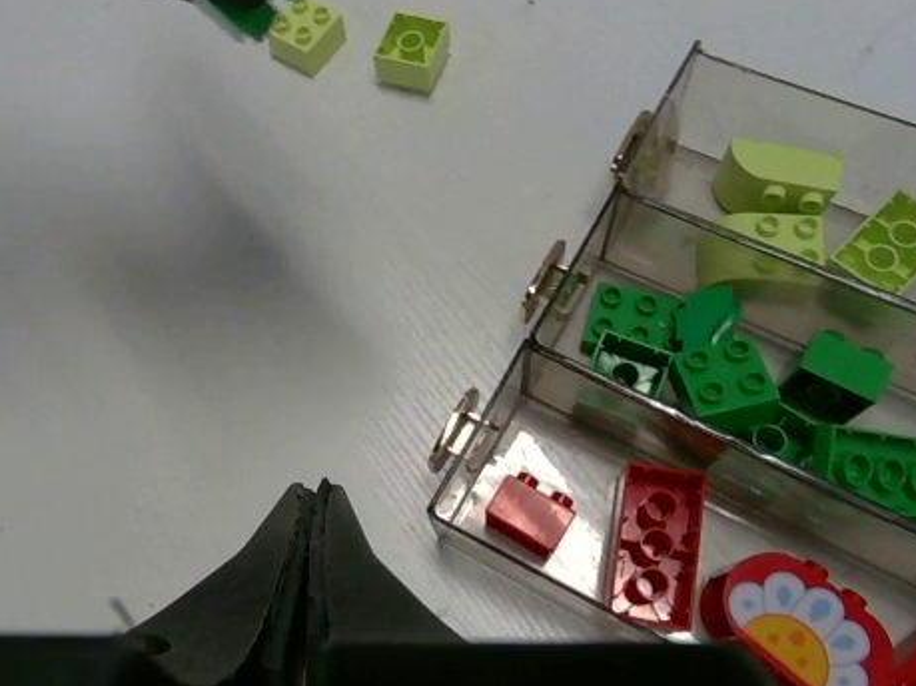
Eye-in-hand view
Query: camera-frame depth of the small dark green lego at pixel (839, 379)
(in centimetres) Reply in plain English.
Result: Looks like 31.1 centimeters.
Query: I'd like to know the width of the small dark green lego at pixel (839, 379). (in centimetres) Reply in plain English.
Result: The small dark green lego at pixel (839, 379): about 3.2 centimeters.
